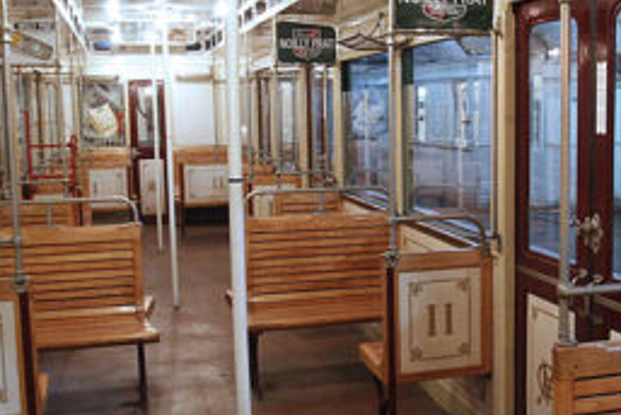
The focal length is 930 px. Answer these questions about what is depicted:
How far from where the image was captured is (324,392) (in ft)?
20.9

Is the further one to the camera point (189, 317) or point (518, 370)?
point (189, 317)

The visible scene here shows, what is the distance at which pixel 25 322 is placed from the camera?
4695 mm

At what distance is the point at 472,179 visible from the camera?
6.27 meters

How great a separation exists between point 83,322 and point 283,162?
616cm

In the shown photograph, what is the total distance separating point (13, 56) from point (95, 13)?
460cm

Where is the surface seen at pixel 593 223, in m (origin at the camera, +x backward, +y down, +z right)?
(-4.10, 0.07, 1.28)

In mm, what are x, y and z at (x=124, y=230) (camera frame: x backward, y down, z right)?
(-6097, 147, -1144)

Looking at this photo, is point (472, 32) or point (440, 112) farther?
point (440, 112)

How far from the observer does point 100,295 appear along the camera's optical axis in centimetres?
609

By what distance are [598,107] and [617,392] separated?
1.56m

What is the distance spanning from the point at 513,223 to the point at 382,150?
378cm

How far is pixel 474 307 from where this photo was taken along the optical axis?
5.08m

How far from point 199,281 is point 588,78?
22.5ft

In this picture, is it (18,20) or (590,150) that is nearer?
(590,150)

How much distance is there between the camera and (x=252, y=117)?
11.5 meters

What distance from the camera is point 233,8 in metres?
3.42

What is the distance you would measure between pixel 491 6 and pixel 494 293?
1555mm

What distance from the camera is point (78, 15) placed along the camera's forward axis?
11.7 meters

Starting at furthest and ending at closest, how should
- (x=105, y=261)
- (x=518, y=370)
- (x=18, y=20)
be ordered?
(x=18, y=20) > (x=105, y=261) > (x=518, y=370)

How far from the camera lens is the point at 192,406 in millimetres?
6205

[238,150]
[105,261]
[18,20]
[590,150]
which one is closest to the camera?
[238,150]

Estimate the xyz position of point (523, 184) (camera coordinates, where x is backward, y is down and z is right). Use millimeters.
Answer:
(-4825, -121, 1123)
